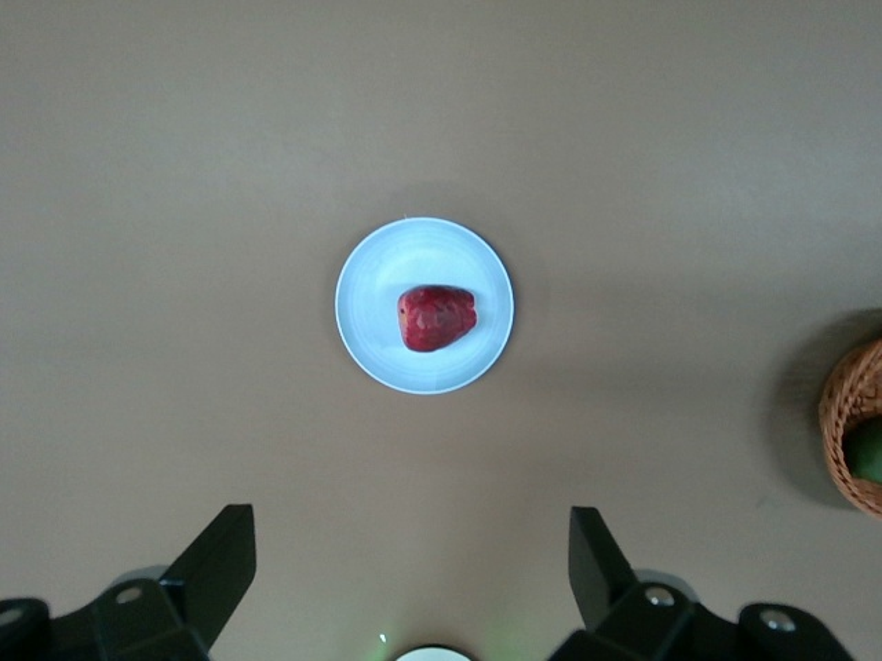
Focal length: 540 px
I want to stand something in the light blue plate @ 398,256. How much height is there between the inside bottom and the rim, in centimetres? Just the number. 1.6
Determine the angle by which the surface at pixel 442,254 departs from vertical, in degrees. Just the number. 83
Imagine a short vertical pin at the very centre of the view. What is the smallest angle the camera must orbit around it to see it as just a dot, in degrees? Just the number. 12
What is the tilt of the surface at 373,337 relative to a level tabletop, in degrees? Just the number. 15
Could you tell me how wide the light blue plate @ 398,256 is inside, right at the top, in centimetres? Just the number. 18.6
